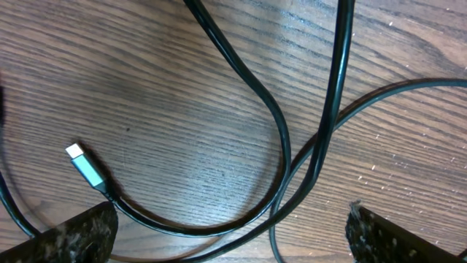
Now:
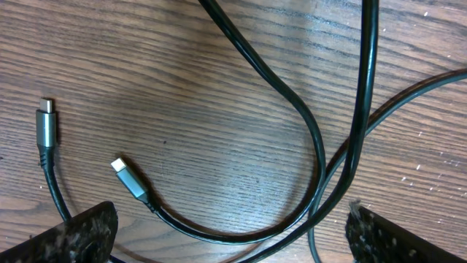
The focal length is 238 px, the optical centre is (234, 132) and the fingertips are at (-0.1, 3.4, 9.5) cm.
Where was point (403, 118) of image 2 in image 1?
[364, 120]
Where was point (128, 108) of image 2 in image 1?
[89, 90]
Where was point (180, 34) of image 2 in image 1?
[151, 16]
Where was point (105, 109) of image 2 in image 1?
[61, 89]
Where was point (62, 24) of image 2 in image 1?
out of view
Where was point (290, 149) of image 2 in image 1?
[258, 144]
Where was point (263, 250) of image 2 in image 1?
[226, 243]
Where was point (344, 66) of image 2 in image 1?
[314, 66]
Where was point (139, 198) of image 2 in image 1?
[97, 187]
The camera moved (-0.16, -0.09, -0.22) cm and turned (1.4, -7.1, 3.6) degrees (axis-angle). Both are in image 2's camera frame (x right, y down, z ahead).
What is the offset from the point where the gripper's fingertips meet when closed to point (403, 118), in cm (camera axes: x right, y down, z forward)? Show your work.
In image 1: (364, 120)
Lens distortion: small
Corrected for the turn = (364, 120) rotated by (-1.4, 7.1, -3.6) degrees = (404, 115)
Shift in y = 115 - 118 = -3 px, too small to triangulate
Estimated depth ≈ 13.5 cm
Right of the camera = (x - centre x) × depth / focal length = (403 - 234) × 13.5 / 238 = 9.6 cm
Down from the camera = (y - centre y) × depth / focal length = (118 - 132) × 13.5 / 238 = -0.8 cm
Offset = (right, down, depth) - fingertips = (9.6, -0.8, 13.5) - (-0.1, 3.4, 9.5) = (9.7, -4.2, 4.0) cm
If I closed now, would that point be between the fingertips? no
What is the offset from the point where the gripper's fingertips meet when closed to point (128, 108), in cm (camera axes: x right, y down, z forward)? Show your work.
In image 1: (89, 90)
Lens distortion: small
Corrected for the turn = (89, 90) rotated by (-1.4, 7.1, -3.6) degrees = (125, 106)
Shift in x = 125 - 128 = -3 px, too small to triangulate
Estimated depth ≈ 14.1 cm
Right of the camera = (x - centre x) × depth / focal length = (128 - 234) × 14.1 / 238 = -6.3 cm
Down from the camera = (y - centre y) × depth / focal length = (108 - 132) × 14.1 / 238 = -1.4 cm
Offset = (right, down, depth) - fingertips = (-6.3, -1.4, 14.1) - (-0.1, 3.4, 9.5) = (-6.2, -4.8, 4.6) cm
If I closed now, would that point be between the fingertips? no
